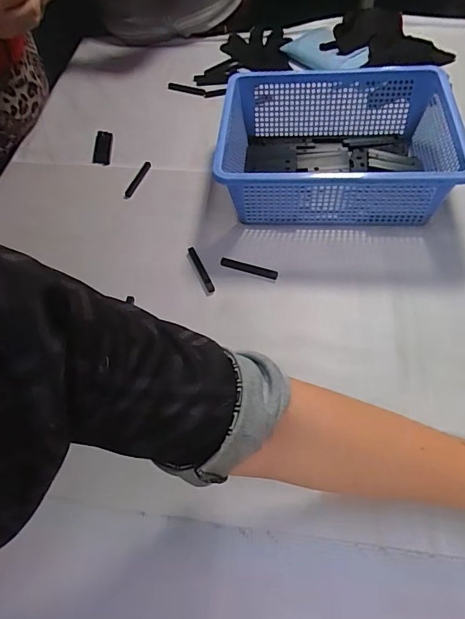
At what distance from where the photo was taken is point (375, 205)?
1.852 feet

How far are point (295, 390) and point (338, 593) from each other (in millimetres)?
185

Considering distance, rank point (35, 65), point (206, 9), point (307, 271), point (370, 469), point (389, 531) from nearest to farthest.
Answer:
point (370, 469)
point (389, 531)
point (307, 271)
point (35, 65)
point (206, 9)

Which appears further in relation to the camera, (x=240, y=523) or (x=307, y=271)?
(x=307, y=271)

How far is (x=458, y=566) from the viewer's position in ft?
1.218

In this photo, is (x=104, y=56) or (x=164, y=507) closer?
(x=164, y=507)

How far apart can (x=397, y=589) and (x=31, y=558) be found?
0.320m

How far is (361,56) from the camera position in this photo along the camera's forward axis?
830mm

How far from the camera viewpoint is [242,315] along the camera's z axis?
53.4 cm

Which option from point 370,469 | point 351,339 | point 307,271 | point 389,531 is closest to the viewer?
point 370,469

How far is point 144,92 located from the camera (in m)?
0.862

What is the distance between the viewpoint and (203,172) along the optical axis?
68.9 cm

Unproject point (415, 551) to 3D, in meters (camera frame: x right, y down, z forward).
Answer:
(0.157, 0.208, 0.380)

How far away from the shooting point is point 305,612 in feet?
1.199

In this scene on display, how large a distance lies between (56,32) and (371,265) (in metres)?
0.915

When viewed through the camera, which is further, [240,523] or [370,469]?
[240,523]

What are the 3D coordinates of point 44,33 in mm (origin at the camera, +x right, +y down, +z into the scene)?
(-422, -620, 993)

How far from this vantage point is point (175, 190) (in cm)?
68.2

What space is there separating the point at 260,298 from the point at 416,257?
209mm

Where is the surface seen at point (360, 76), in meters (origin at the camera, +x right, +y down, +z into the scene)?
(0.190, -0.347, 0.659)

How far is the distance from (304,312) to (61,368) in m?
0.363

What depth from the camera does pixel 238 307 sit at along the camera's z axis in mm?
542

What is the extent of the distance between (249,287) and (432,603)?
36.3 cm
